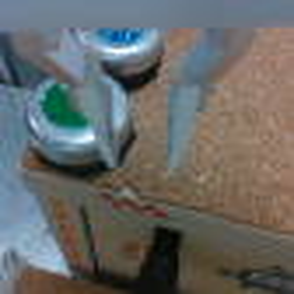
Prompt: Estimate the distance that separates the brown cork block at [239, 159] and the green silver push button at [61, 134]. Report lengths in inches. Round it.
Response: 5 inches.

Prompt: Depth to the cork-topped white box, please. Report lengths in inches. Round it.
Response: 10 inches.

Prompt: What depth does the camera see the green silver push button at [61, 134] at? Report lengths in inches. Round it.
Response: 9 inches.

